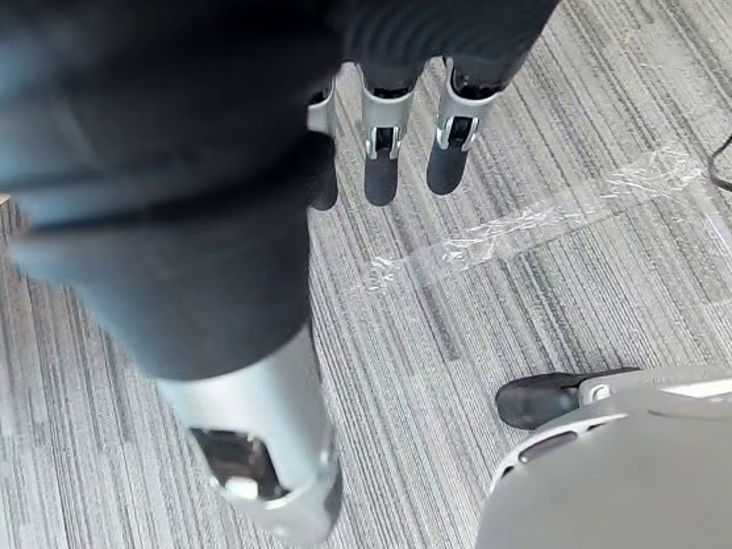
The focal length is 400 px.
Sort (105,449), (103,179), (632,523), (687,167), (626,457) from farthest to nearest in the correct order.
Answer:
(105,449)
(687,167)
(626,457)
(632,523)
(103,179)

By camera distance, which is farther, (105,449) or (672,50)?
(105,449)

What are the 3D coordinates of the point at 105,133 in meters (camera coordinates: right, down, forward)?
(-0.023, -0.013, 0.035)

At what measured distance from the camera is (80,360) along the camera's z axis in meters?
0.78

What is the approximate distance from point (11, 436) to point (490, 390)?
39.67 inches

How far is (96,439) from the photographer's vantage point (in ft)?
2.40

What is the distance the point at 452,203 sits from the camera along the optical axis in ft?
1.98

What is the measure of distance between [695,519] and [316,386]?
15.7 cm

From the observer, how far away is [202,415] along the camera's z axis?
1.93 inches

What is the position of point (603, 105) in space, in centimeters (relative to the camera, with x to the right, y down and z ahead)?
(31.3, -22.3, 56.7)

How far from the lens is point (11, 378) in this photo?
0.84 meters

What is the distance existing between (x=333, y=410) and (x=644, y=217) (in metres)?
0.49

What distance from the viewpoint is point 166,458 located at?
2.217 ft

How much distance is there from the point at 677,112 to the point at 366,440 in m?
0.60

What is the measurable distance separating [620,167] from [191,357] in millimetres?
629

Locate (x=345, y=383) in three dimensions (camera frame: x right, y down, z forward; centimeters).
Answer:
(-3.2, 16.7, 60.3)

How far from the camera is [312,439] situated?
0.06 m

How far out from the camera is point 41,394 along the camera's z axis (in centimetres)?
79.8

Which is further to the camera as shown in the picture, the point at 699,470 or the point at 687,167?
the point at 687,167

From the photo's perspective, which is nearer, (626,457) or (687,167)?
(626,457)

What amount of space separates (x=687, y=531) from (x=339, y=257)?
538 millimetres

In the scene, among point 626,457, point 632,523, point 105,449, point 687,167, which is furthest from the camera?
point 105,449

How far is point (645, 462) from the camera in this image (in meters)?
0.18
